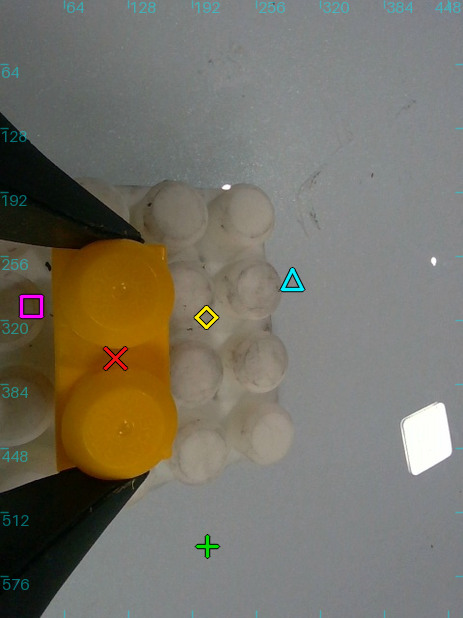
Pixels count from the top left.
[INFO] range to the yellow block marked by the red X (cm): 10.0
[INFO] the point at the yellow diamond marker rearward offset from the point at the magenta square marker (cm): 2.9
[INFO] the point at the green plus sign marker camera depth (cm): 18.4
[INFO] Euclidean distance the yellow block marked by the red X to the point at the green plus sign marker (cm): 13.4
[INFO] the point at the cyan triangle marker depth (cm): 20.4
